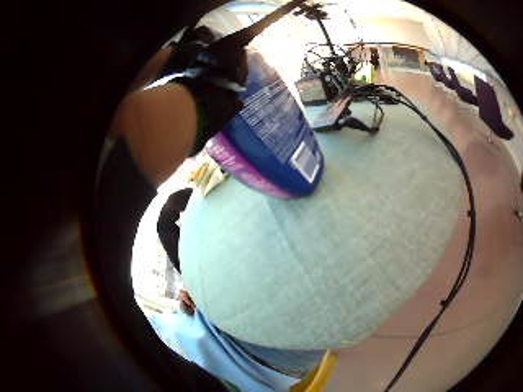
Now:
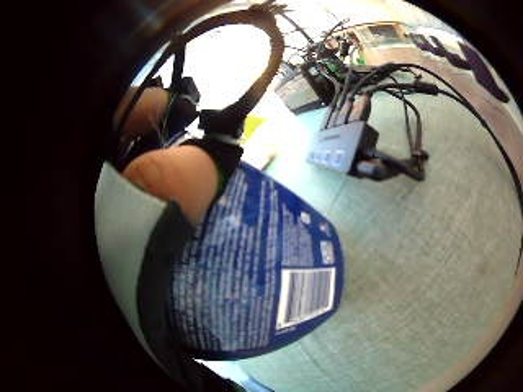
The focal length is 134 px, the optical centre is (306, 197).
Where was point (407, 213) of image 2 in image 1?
[363, 148]
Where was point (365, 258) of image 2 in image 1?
[336, 166]
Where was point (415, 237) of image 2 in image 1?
[366, 158]
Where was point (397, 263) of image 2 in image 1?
[356, 168]
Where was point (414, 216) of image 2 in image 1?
[366, 150]
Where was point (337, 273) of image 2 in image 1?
[320, 167]
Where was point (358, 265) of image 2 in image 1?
[332, 169]
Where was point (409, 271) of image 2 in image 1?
[363, 172]
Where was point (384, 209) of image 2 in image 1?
[350, 147]
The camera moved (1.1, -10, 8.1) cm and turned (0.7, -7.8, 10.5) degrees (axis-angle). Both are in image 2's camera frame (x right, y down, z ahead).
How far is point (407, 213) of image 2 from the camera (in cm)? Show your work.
In image 1: (363, 148)
Lens distortion: too large to triangulate
Estimated depth ≈ 8.9 cm
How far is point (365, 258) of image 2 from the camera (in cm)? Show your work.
In image 1: (336, 166)
Lens distortion: too large to triangulate
Estimated depth ≈ 9.5 cm
